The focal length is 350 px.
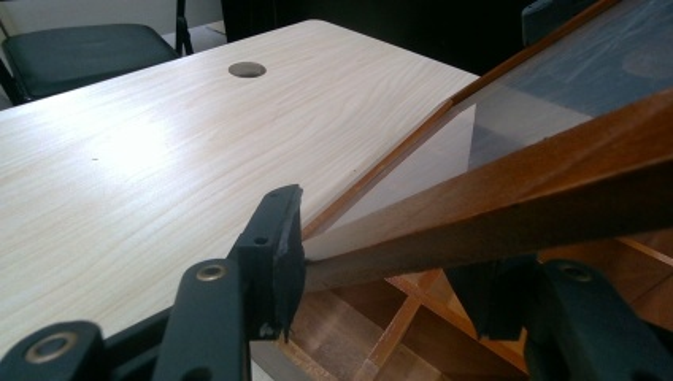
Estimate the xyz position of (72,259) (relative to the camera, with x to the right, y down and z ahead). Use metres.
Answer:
(-0.181, 0.047, 0.234)

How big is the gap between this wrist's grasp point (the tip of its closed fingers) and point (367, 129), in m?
0.287

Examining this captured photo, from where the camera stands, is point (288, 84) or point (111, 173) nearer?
point (111, 173)

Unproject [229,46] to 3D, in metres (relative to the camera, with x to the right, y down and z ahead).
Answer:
(-0.161, -0.216, 0.516)

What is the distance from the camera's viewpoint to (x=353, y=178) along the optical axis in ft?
1.069

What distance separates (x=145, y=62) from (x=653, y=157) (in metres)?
1.147

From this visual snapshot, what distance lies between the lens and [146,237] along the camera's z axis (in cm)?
25.3

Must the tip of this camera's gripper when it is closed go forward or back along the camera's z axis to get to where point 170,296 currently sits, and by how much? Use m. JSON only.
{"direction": "forward", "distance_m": 0.109}

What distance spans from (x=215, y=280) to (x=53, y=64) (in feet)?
3.817

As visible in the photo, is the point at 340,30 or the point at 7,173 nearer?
the point at 7,173

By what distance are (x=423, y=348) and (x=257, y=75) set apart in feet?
1.273

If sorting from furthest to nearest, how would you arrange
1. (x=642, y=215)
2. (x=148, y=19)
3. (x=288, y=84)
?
1. (x=148, y=19)
2. (x=288, y=84)
3. (x=642, y=215)

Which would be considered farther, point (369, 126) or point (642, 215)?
point (369, 126)

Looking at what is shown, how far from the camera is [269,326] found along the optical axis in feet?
0.260

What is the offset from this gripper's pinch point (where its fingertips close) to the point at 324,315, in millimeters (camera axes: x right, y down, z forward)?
(-17, 73, 109)

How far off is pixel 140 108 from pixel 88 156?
0.088m

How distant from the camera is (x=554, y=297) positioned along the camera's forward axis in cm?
6.3

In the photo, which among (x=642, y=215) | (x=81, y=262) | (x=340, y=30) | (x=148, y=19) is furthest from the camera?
(x=148, y=19)

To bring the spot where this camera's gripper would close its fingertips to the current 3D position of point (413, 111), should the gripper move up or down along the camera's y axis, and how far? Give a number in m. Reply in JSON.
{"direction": "up", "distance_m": 0.106}

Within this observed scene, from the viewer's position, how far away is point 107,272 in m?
0.229

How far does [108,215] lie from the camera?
264mm

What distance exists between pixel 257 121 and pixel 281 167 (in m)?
0.083

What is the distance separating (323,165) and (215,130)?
12.2 cm

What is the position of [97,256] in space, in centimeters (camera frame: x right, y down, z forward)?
(-16.6, 4.6, 23.8)

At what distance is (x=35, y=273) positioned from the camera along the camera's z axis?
0.734 ft

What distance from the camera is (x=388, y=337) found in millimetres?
163

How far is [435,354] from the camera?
19.5cm
